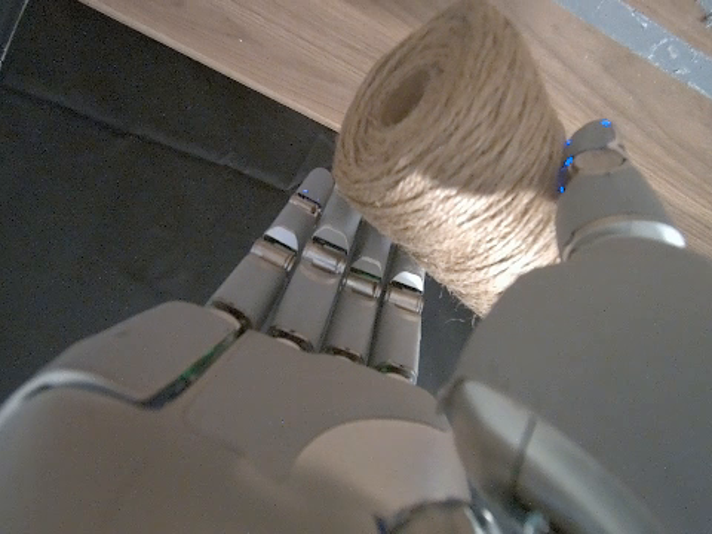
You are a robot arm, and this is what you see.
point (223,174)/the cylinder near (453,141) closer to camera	cylinder near (453,141)
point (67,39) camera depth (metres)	0.408
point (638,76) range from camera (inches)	9.3
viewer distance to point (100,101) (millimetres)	407
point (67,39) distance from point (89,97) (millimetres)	69
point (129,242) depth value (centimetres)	39.6
